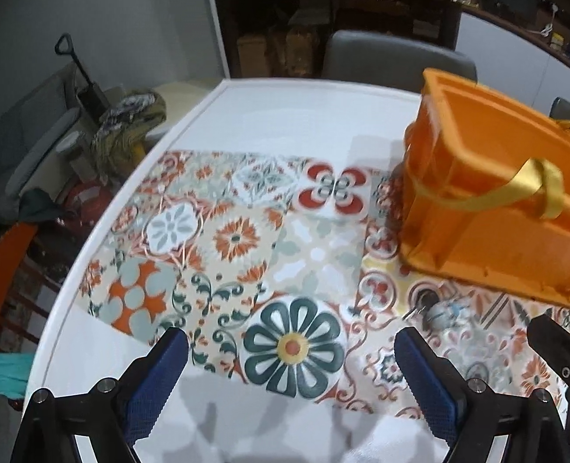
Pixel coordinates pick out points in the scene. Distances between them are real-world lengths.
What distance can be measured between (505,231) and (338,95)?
0.427 meters

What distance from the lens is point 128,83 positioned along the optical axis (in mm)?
1372

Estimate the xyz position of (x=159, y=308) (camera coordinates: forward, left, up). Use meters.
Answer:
(0.252, 0.132, -0.078)

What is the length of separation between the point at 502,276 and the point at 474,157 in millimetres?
168

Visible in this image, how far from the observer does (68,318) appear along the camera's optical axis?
24.9 centimetres

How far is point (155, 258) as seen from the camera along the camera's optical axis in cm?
29.1

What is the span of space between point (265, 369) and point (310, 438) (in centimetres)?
7.3

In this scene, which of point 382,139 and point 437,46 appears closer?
point 382,139

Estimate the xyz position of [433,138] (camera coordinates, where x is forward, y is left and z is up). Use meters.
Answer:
(0.184, -0.118, 0.077)

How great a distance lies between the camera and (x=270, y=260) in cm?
27.5

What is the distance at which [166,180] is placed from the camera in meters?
0.374

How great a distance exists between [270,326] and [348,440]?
4.93 inches

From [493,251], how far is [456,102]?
0.179 metres

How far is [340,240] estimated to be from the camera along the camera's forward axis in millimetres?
283

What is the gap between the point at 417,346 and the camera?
8.7 cm

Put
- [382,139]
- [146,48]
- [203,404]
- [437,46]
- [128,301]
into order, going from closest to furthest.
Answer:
[203,404]
[128,301]
[382,139]
[437,46]
[146,48]

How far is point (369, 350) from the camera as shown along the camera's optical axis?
211 millimetres

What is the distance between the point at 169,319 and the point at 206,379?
0.074 m

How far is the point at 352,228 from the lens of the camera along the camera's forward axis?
29.1 cm

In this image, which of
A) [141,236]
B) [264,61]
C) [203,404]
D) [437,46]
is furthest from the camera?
[264,61]

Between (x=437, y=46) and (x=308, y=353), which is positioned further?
(x=437, y=46)

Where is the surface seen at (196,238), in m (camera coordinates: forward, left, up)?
(0.302, 0.104, -0.006)

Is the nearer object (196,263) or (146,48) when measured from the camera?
(196,263)
